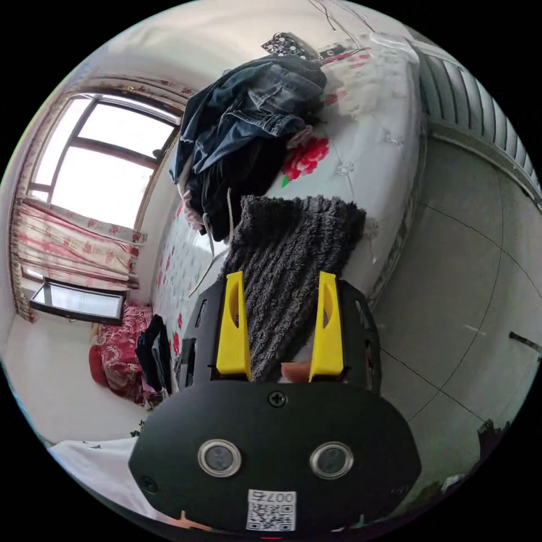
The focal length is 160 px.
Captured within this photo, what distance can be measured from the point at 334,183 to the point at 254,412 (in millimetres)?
308

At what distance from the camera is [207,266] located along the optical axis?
0.546 meters

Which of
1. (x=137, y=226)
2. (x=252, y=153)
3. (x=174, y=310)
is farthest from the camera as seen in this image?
(x=137, y=226)

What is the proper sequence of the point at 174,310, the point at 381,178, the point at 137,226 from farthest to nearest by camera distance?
1. the point at 137,226
2. the point at 174,310
3. the point at 381,178

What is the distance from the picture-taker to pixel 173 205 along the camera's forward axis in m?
1.571

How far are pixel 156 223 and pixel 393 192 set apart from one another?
6.995 ft

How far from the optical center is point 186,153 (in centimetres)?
42.7

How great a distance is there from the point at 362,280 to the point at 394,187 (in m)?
0.157

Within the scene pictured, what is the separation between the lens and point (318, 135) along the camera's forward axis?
0.283 m

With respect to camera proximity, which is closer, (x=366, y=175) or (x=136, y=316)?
(x=366, y=175)

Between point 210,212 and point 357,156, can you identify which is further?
point 210,212

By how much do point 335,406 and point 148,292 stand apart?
96.35 inches

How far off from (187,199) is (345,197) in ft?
1.990

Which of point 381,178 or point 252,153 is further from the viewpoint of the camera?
point 252,153

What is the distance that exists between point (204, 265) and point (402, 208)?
61.0cm

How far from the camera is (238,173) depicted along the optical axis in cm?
36.5

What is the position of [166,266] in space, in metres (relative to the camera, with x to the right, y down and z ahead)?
(-0.977, -0.088, 1.266)

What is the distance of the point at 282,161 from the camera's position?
350 millimetres

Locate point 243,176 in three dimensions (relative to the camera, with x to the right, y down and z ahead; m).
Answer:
(-0.078, -0.260, 0.365)

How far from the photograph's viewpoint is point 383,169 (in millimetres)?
183

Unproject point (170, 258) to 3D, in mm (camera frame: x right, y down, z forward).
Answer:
(-870, -148, 1181)

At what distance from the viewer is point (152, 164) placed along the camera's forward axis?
1.324 m

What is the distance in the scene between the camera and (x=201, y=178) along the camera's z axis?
47.7 cm
